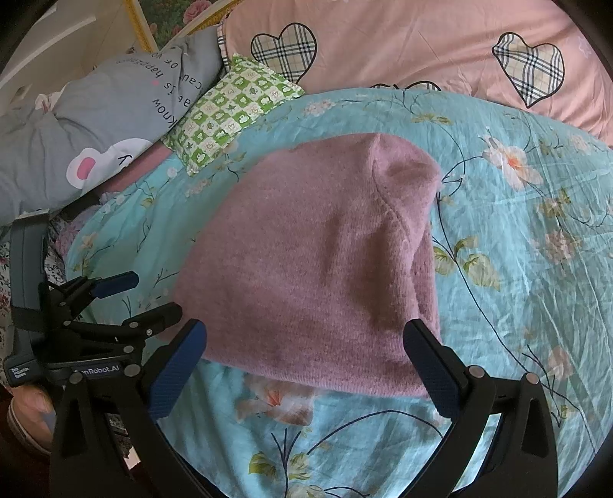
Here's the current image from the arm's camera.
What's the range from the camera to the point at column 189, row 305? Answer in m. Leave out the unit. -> 0.185
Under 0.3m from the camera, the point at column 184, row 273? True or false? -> True
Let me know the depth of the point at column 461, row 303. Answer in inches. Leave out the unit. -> 6.4
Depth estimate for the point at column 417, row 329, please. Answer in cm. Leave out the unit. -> 9.4
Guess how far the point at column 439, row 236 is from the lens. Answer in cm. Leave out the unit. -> 20.9
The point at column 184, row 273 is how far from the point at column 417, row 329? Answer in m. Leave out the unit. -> 0.202
